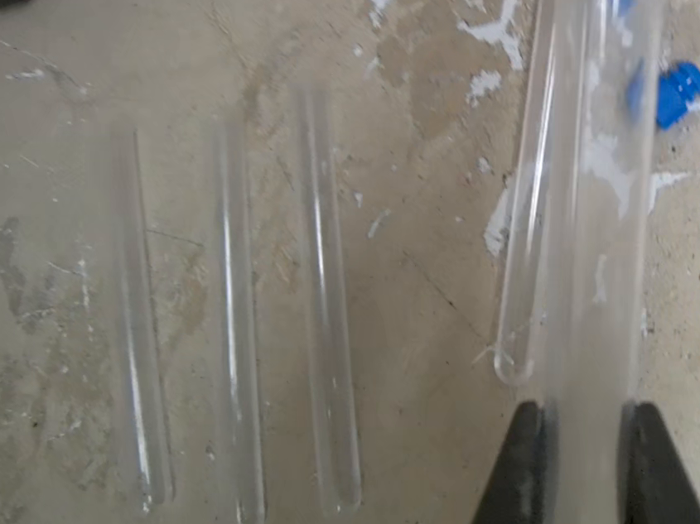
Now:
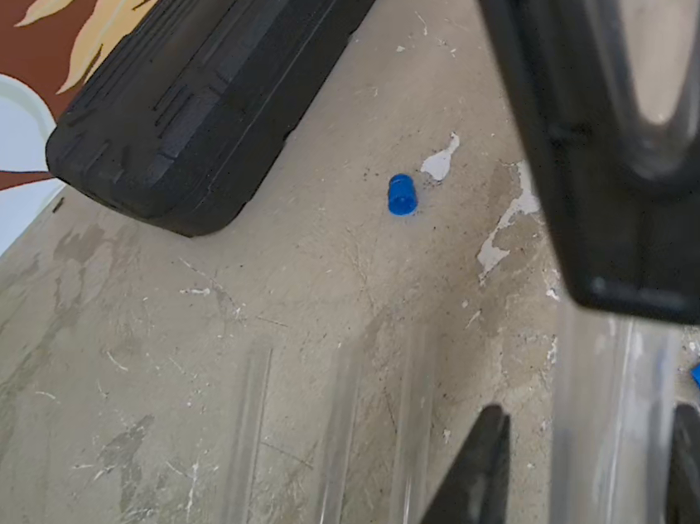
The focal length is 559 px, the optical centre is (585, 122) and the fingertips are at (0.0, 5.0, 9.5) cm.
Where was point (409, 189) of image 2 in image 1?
out of view
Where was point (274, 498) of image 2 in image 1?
[177, 284]
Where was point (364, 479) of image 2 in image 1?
[272, 254]
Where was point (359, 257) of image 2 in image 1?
[217, 10]
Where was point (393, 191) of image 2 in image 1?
out of view
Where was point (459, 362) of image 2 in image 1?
[361, 118]
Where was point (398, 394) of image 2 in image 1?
[294, 161]
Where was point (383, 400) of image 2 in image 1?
[279, 170]
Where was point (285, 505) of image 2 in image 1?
[191, 289]
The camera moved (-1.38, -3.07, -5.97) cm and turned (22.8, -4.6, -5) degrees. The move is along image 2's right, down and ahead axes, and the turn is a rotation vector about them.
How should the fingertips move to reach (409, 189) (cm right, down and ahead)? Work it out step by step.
Match in image 1: out of view, so can't triangulate
Depth ≈ 32.9 cm
Right of the camera ≈ -10.4 cm
Down from the camera ≈ 3.7 cm
From the fingertips = (right, down, depth) − fingertips = (-10.4, 3.7, 32.9) − (0.0, 5.0, 9.5) = (-10.4, -1.3, 23.4) cm
Between the fingers? no
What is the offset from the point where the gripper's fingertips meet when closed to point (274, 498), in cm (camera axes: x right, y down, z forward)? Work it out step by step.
Match in image 1: (177, 284)
Lens distortion: small
Without the rotation = (177, 284) rotated by (-22.8, 4.6, 5) degrees = (143, 508)
Disparity in x = 143 − 274 = -131 px
Pixels from centre = 143 − 585 = -442 px
Depth = (focal length × move right − pixels from centre × move ahead) ÷ disparity = (559 × (-1.38) − (-442) × (-5.97)) ÷ (-131) = (-771.42 − 2638.74) ÷ (-131) = -3410.16 ÷ (-131) = 26.0 cm
Right of the camera ≈ -14.5 cm
Down from the camera ≈ 16.4 cm
From the fingertips = (right, down, depth) − fingertips = (-14.5, 16.4, 26.0) − (0.0, 5.0, 9.5) = (-14.5, 11.4, 16.5) cm
Between the fingers? no
